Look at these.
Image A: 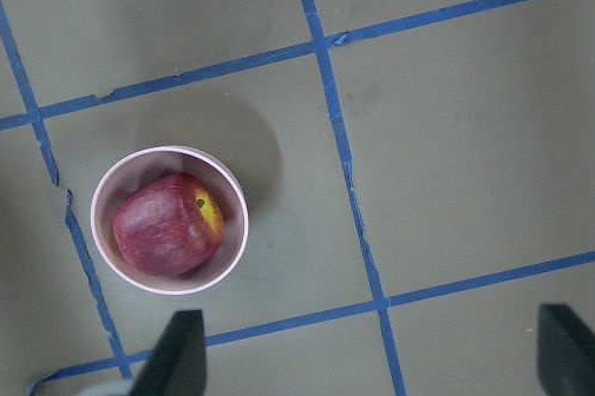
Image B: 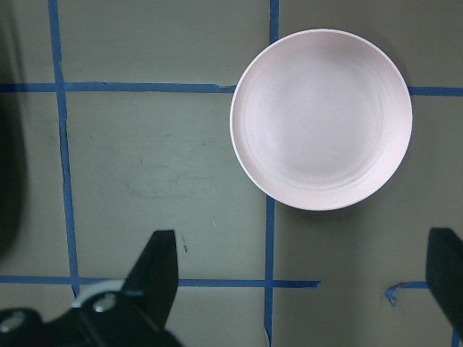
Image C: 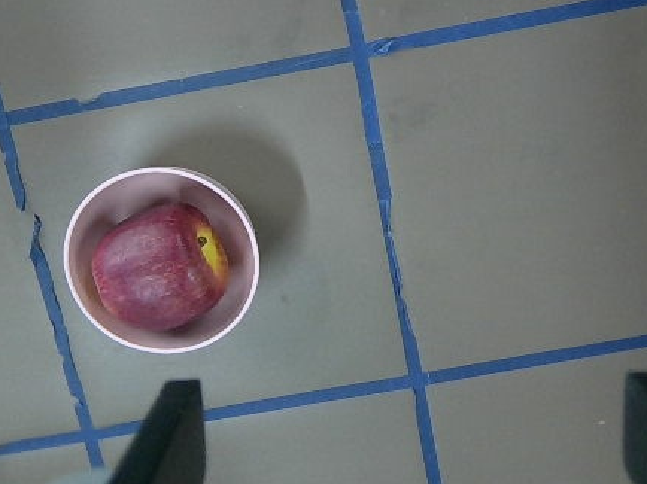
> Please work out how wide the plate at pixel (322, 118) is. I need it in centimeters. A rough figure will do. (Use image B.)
20 cm.
